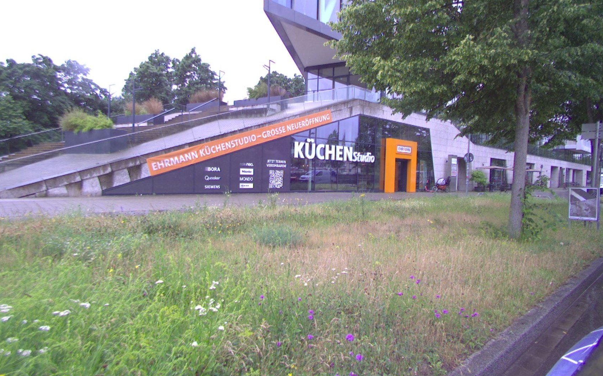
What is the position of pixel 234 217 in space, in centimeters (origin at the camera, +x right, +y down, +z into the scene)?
(-167, 70, 877)

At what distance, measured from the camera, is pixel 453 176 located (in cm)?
3340

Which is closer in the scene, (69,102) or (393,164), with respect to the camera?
(393,164)

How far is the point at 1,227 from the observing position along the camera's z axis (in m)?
5.76

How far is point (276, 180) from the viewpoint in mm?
20489

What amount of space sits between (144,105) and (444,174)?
87.4ft

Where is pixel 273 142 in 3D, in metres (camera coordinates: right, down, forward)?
(-1.63, -2.51, 20.18)

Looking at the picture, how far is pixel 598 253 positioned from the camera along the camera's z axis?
6926 millimetres

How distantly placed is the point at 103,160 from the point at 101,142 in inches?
30.8

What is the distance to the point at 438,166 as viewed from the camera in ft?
108

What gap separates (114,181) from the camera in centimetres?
1503

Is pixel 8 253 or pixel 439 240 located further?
pixel 439 240

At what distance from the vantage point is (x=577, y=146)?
219 feet

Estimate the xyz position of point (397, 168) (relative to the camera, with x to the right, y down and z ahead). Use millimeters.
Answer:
(8048, -1590, 29996)

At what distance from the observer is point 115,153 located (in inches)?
669

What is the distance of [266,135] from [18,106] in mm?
28197

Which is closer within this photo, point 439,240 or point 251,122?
point 439,240

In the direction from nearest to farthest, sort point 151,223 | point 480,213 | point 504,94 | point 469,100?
1. point 151,223
2. point 504,94
3. point 469,100
4. point 480,213

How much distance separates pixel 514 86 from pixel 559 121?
12114 millimetres

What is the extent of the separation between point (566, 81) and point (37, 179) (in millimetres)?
17417

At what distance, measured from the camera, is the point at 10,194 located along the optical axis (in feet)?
42.0

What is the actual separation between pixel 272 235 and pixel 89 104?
1754 inches

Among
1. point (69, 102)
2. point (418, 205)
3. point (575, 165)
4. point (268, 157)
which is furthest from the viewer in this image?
point (575, 165)
